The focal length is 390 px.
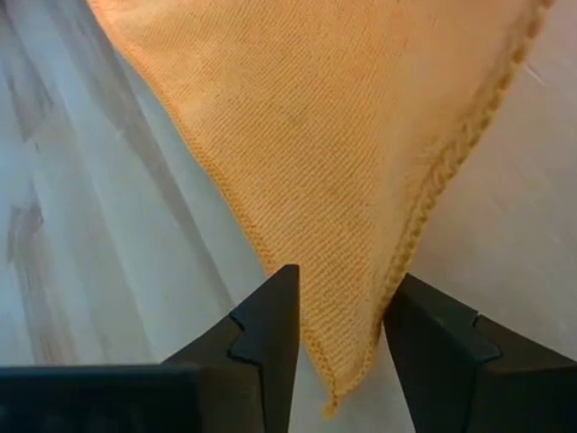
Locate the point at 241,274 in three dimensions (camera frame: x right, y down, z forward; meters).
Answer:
(-0.017, 0.022, 0.147)

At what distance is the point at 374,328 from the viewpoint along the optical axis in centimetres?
10.9

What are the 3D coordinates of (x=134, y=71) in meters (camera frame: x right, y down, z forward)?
(-0.080, -0.075, 0.207)

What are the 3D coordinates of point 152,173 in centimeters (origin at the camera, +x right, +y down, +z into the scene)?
(-6.3, -2.0, 18.4)

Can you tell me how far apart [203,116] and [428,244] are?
108 millimetres

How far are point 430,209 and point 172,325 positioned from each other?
112 mm

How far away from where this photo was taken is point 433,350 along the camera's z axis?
0.07 m

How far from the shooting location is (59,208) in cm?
22.1

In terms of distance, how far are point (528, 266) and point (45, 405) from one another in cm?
10.5

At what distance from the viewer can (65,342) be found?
0.646 ft

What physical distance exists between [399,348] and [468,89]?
75 mm

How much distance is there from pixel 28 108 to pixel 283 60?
0.651 ft

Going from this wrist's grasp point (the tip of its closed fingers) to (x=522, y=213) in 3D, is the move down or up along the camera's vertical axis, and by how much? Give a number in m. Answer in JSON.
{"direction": "up", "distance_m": 0.019}

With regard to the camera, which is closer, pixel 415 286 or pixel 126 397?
pixel 126 397

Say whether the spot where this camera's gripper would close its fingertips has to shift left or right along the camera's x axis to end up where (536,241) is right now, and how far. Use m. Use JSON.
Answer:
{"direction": "right", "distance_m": 0.048}

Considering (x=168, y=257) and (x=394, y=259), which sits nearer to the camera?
(x=394, y=259)

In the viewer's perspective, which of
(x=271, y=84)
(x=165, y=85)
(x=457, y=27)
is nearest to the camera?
(x=457, y=27)

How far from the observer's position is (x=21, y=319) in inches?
8.74

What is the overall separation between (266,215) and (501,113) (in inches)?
3.26

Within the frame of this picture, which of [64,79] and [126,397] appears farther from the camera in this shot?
[64,79]

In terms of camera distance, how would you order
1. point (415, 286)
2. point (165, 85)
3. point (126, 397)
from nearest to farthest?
point (126, 397) → point (415, 286) → point (165, 85)

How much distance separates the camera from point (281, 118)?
0.486ft

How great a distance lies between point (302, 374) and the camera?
127mm

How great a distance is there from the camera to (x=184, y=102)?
0.17 meters

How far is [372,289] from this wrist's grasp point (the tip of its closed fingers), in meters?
0.01

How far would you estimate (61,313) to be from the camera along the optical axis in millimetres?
203

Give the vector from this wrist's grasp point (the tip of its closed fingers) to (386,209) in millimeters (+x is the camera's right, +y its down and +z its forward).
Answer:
(13, -20, 11)
